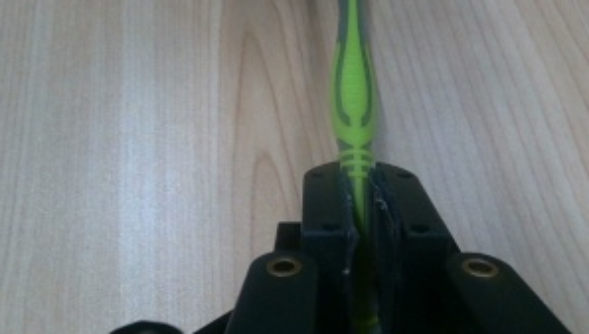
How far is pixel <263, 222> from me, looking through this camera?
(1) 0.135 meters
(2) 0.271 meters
1
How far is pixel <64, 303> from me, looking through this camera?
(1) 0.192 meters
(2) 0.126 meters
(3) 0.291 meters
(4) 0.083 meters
2
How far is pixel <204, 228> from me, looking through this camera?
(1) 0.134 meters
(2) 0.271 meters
1
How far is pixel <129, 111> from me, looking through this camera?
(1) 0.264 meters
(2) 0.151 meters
2
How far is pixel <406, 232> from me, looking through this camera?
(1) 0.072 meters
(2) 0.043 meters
1
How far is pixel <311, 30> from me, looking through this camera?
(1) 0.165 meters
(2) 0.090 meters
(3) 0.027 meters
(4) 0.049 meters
1
